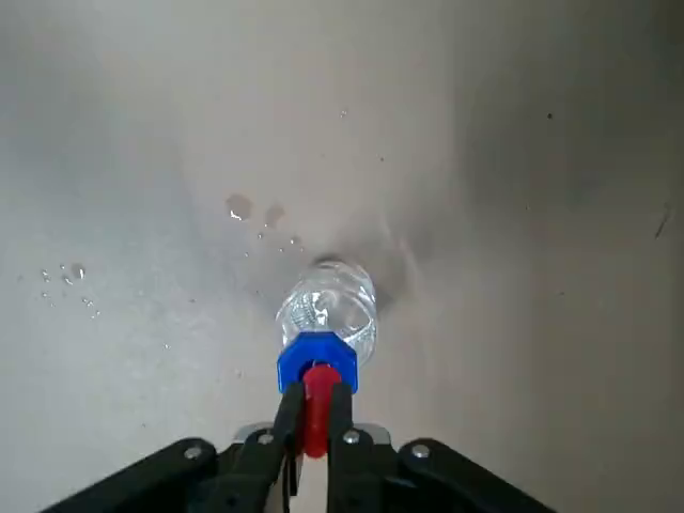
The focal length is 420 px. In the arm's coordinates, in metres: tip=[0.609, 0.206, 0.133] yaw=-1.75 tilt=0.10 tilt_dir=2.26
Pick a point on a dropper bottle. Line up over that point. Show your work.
Dropper bottle: at (327, 307)
Going straight down, the gripper lands at: (343, 303)
Gap right in the image ≈ -0.003 m
Gap up in the image ≈ 0.019 m
Image right, in the arm's axes = (cos(yaw), sin(yaw)) = (cos(-1.75), sin(-1.75)) = (-0.178, -0.984)
Image up, in the arm's axes = (-sin(yaw), cos(yaw)) = (0.984, -0.178)
Move = gap right × image right + gap up × image up = -0.003 × (-0.178, -0.984) + 0.019 × (0.984, -0.178) = (0.019, 0.000) m
New position = tip + move = (0.609, 0.206) + (0.019, 0.000) = (0.628, 0.206) m
Length of the move = √(0.019² + 0.000²) = 0.019 m
Lined up to begin with (within 0.02 m)? 0.019 < 0.02, so yes
